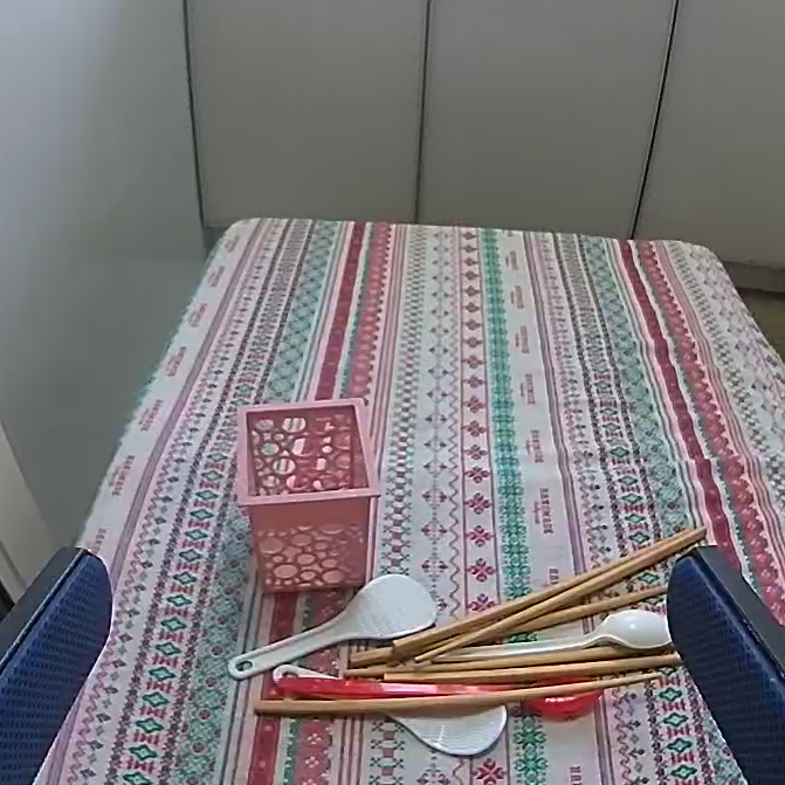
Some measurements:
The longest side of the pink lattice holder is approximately 117 mm.
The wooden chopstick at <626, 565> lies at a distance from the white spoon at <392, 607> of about 161 mm.
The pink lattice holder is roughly 76 mm across.
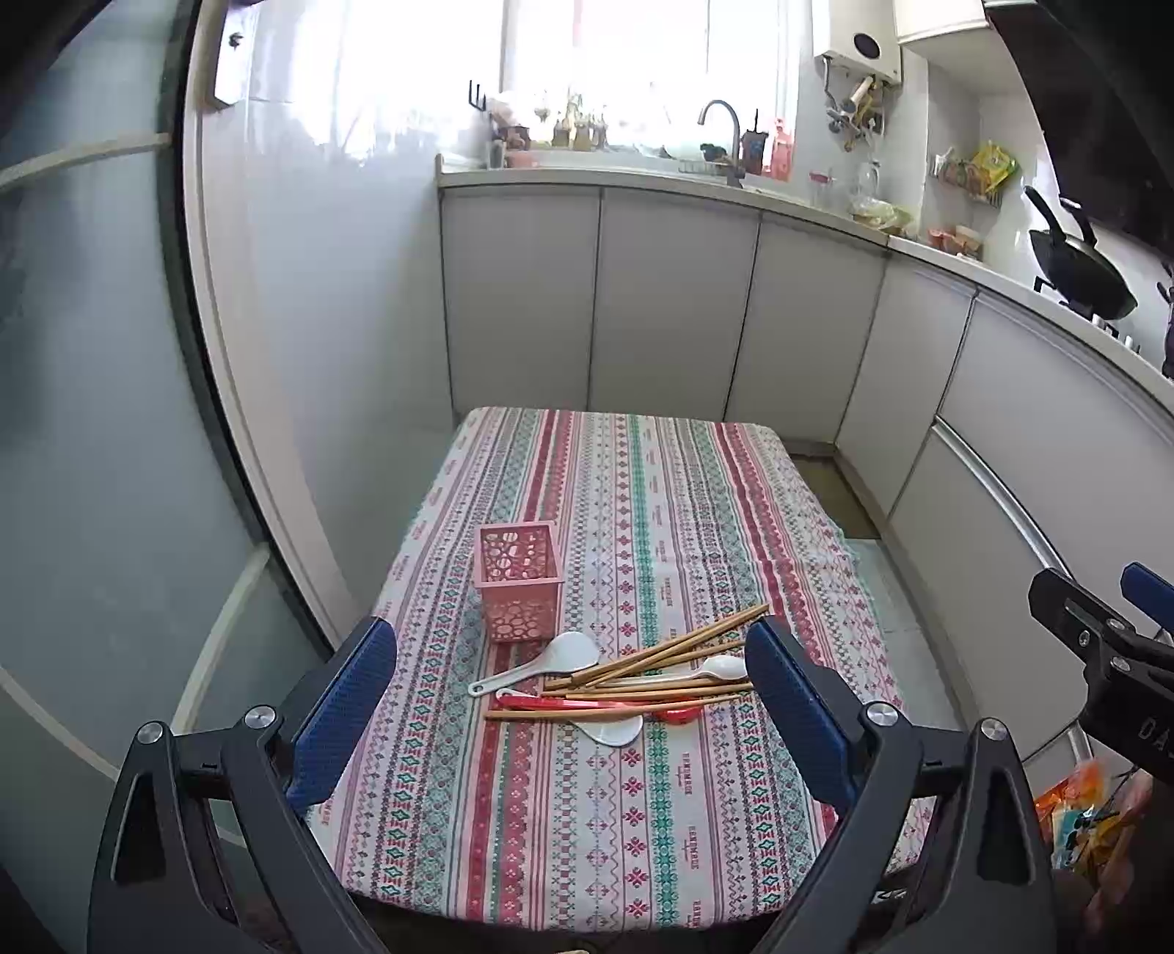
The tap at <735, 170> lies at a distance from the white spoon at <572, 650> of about 1482 mm.
